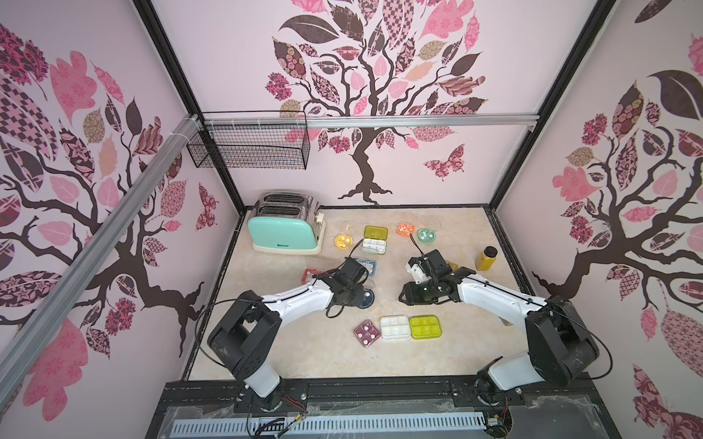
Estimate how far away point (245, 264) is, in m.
1.05
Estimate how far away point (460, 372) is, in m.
0.79
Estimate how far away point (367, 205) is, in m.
1.26
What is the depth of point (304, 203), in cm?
101.5
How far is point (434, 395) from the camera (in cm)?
76.6
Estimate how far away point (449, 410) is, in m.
0.73
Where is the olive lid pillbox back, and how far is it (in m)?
(374, 240), 1.103 m
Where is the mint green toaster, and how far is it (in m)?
(286, 223), 0.978 m
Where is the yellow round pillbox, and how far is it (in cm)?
(343, 241), 109.6 cm
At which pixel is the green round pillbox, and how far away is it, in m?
(425, 235), 1.127 m
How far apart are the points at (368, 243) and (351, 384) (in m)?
0.51
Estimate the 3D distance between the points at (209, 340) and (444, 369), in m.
0.66
